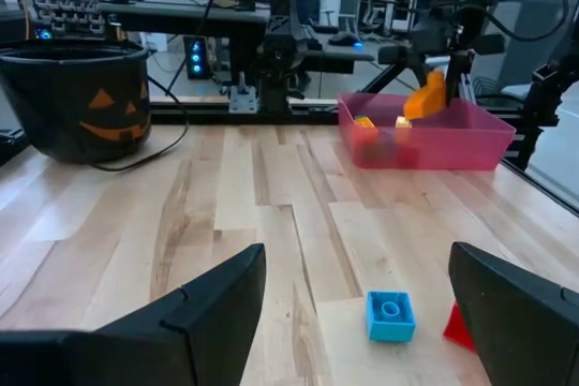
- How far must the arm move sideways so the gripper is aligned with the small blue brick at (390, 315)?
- 1.4 inches to the right.
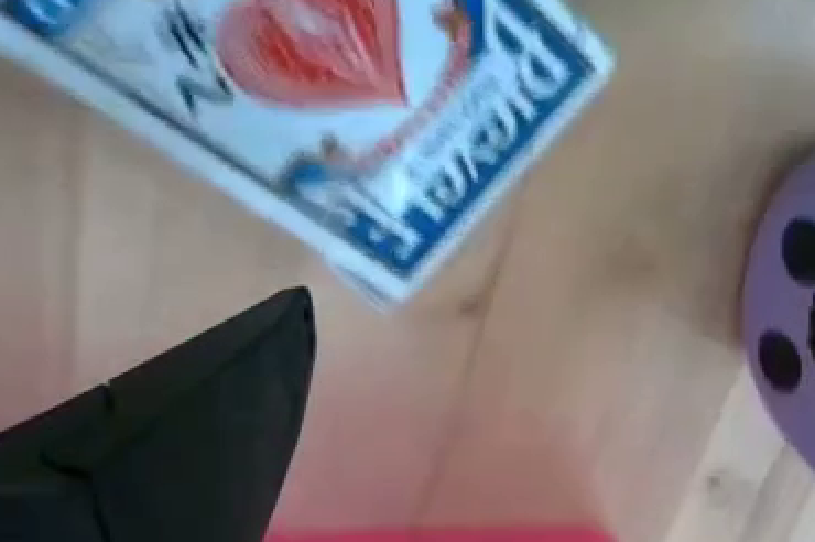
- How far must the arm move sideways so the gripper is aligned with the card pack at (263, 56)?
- 2.0 inches to the left.
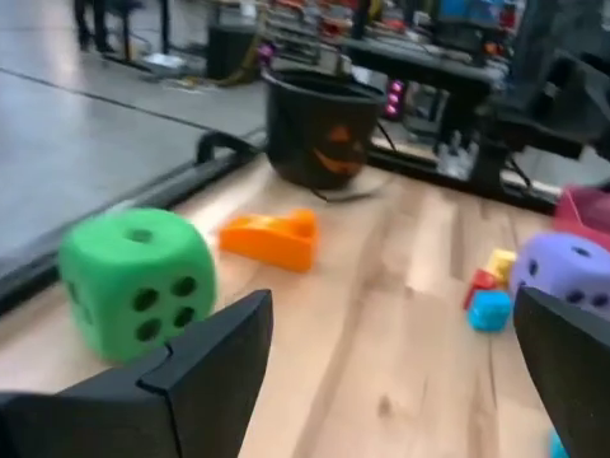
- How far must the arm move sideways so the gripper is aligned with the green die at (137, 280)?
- 5.7 inches to the left.
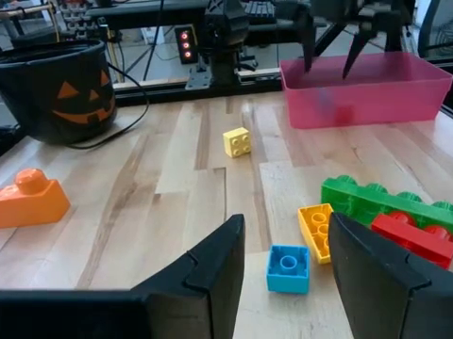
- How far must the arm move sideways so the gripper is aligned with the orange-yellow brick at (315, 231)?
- 1.5 inches to the right.
